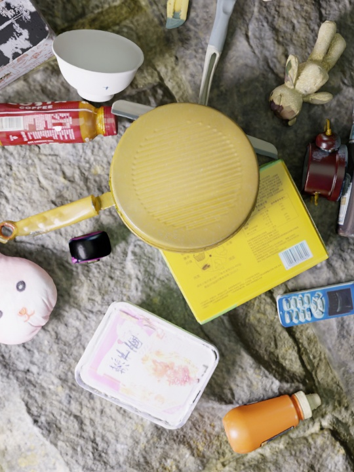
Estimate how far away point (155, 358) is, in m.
0.833
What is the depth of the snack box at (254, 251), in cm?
85.5
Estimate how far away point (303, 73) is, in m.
0.821
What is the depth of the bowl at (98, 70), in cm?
81.0
